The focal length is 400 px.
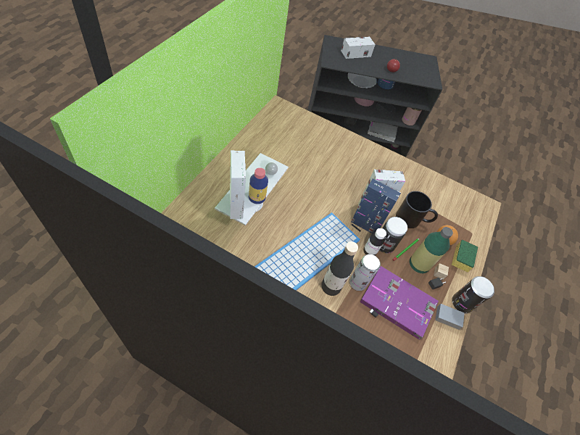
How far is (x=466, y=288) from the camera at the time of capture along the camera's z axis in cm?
111.7

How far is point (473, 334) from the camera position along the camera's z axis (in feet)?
6.34

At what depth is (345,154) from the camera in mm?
1479

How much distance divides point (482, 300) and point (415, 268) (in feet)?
0.68

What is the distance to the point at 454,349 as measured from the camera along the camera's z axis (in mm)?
1108

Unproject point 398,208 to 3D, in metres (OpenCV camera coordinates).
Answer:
(0.373, -0.031, 1.368)

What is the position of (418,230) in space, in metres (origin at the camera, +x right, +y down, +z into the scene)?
(0.428, 0.045, 1.322)

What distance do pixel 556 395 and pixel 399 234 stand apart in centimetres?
135.1

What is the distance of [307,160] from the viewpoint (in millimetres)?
1436

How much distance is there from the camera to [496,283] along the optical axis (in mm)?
2118

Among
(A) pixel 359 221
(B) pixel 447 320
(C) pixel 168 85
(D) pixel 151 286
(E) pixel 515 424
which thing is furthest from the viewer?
(A) pixel 359 221

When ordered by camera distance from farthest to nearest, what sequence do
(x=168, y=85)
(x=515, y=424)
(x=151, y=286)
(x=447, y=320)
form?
(x=447, y=320)
(x=168, y=85)
(x=151, y=286)
(x=515, y=424)

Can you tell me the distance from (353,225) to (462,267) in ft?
1.20

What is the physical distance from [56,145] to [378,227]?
1.92 metres

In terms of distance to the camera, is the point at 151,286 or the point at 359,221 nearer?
the point at 151,286

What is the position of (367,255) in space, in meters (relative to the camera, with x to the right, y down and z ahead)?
(0.210, 0.104, 1.081)

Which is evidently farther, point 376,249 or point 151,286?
point 376,249

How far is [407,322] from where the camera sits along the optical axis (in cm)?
110.6

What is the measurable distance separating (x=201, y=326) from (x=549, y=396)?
5.921 feet

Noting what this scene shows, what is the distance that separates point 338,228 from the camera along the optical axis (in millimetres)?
1266

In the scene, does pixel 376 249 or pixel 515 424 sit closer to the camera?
pixel 515 424

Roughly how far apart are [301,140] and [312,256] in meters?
0.50

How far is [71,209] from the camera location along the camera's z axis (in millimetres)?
662
